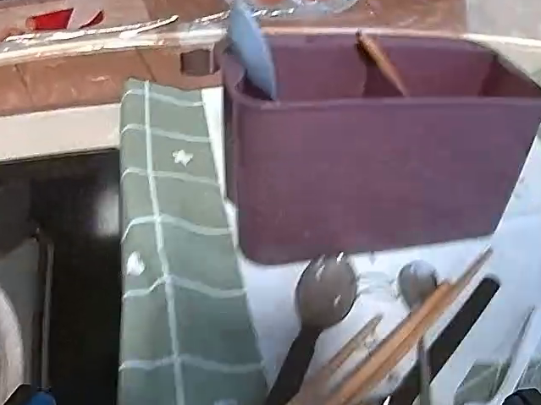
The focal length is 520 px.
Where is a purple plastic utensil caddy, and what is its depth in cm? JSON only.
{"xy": [347, 164], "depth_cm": 26.5}
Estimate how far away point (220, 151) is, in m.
0.38
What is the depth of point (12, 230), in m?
0.27
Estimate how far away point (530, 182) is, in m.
0.39
